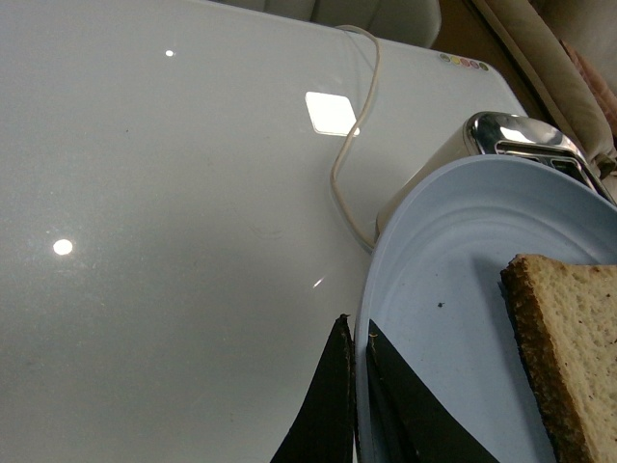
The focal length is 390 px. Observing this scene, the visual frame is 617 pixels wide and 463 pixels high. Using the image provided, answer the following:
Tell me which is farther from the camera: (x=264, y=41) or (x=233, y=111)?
(x=264, y=41)

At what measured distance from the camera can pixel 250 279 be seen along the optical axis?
37.5 centimetres

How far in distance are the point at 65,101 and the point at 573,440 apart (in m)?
0.486

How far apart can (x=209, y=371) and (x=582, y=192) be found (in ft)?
0.943

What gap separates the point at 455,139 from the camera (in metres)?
0.352

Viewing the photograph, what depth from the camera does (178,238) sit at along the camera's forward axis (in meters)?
0.369

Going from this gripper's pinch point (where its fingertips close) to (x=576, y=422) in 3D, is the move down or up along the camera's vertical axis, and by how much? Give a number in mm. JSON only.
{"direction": "down", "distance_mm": 38}

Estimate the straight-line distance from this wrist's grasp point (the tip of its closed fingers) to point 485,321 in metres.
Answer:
0.070

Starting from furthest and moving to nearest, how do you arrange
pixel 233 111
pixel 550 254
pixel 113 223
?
pixel 233 111
pixel 113 223
pixel 550 254

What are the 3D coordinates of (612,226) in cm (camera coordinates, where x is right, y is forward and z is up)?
(13.8, 17.3, 0.5)

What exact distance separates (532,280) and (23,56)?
0.516 metres

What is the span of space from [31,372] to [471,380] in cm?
30.0

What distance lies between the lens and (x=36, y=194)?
1.119 ft

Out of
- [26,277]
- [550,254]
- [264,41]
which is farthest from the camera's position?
[264,41]

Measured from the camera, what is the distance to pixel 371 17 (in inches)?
31.93

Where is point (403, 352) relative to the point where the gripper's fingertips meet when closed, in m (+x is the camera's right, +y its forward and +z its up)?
(0.021, 0.020, -0.015)

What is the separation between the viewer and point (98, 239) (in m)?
0.341

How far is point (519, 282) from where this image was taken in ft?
0.499

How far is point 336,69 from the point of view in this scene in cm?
60.8

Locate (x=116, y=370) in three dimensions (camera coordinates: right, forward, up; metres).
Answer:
(-0.149, 0.296, -0.104)

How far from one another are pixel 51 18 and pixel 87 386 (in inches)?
16.70

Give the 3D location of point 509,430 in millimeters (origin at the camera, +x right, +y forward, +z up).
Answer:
(65, 123, -63)

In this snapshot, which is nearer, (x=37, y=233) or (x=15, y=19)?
(x=37, y=233)

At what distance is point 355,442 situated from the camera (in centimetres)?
8.7

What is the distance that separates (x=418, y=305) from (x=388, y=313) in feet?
0.047

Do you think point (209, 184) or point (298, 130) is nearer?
point (209, 184)

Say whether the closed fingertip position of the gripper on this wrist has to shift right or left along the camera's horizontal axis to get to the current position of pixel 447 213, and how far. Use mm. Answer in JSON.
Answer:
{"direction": "right", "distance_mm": 46}
